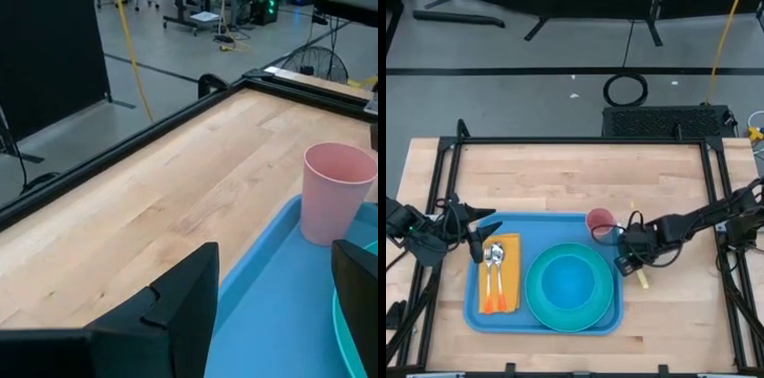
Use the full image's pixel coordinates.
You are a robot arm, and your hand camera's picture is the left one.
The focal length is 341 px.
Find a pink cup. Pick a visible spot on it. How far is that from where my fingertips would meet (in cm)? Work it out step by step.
Where the fingertips would meet: pixel (273, 251), depth ≈ 11.0 cm
Pink cup: pixel (338, 191), depth ≈ 36.3 cm
Forward = object depth − fingertip depth = 36.3 − 11.0 = 25.3 cm
Right of the fingertips ≈ 9.4 cm
Down from the fingertips ≈ -2.0 cm
Straight-line distance = √(forward² + right² + down²) = √(25.3² + 9.4² + (-2.0)²) = 27.1 cm
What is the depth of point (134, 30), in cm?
442.6
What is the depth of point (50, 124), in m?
2.308
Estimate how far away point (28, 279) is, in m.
0.359
